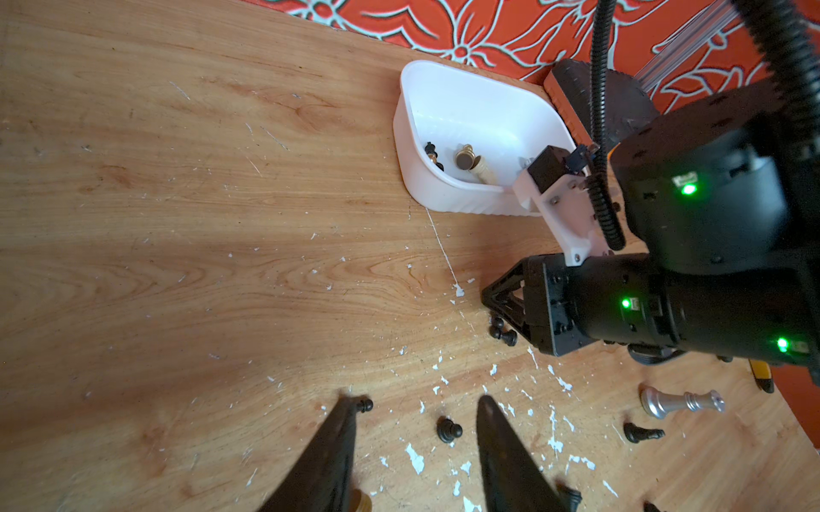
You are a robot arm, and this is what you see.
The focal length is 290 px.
how far forward along the gripper's pointing direction is the black pawn at <636, 434> relative to the finger tips
Report lengths in cm. A rough figure will do.
roughly 12 cm

How far do I shift left or right to line up with the black pawn at <636, 434>, in cm? A rough figure will do.
right: 23 cm

